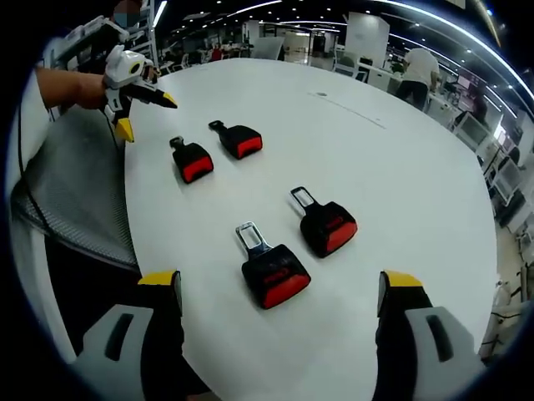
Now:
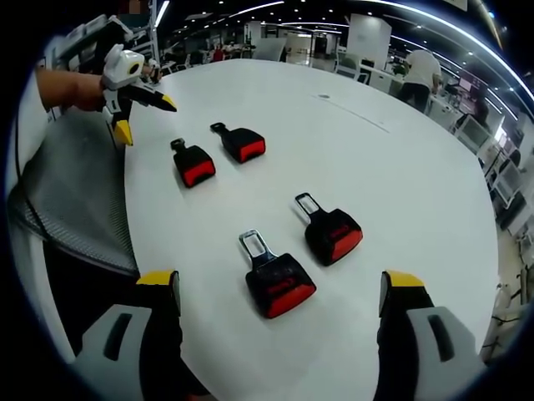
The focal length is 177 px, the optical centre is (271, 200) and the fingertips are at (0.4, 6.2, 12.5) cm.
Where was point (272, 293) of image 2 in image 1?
[267, 283]
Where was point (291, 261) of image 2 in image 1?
[286, 252]
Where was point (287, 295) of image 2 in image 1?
[282, 285]
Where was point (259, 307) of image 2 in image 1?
[255, 297]
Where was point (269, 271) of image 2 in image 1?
[264, 262]
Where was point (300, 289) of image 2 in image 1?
[295, 279]
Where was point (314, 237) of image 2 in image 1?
[309, 229]
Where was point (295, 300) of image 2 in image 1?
[291, 290]
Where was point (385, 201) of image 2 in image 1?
[380, 196]
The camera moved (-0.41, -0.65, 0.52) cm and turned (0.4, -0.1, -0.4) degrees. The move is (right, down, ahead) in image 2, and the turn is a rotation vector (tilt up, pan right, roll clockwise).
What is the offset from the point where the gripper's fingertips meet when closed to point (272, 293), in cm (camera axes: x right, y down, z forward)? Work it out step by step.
Match in image 1: (267, 283)
Lens distortion: small
Without the rotation = (267, 283) rotated by (-0.4, 0.1, 0.4) degrees = (267, 284)
Disparity in y = 284 − 293 = -9 px, too small to triangulate
Depth by eye ≈ 13.5 cm
Right of the camera ≈ 0.1 cm
Down from the camera ≈ 7.9 cm
From the fingertips = (right, down, depth) − fingertips = (0.1, 7.9, 13.5) − (0.4, 6.2, 12.5) = (-0.3, 1.7, 1.0) cm
Would the fingertips close on that exact spot? maybe
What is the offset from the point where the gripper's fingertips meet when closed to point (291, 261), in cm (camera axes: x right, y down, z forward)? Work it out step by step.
Match in image 1: (286, 252)
Lens distortion: small
Without the rotation = (286, 252) rotated by (-0.4, 0.1, 0.4) degrees = (286, 253)
Disparity in y = 253 − 261 = -8 px, too small to triangulate
Depth by eye ≈ 15.6 cm
Right of the camera ≈ 1.9 cm
Down from the camera ≈ 5.7 cm
From the fingertips = (right, down, depth) − fingertips = (1.9, 5.7, 15.6) − (0.4, 6.2, 12.5) = (1.5, -0.5, 3.1) cm
Would the fingertips close on that exact spot? no
